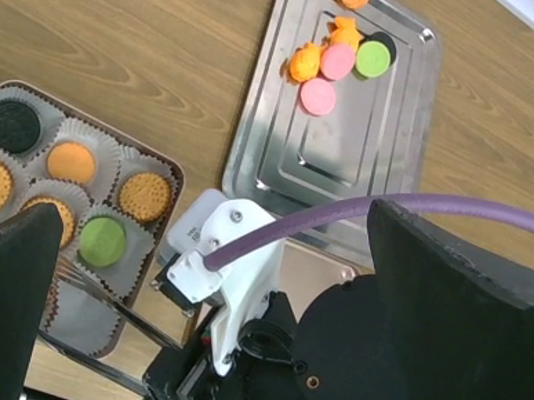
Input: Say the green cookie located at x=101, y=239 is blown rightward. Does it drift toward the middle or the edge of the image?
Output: The middle
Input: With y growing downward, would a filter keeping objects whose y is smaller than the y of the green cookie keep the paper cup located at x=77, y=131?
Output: Yes
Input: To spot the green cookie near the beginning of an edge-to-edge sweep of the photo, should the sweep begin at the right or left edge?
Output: Left
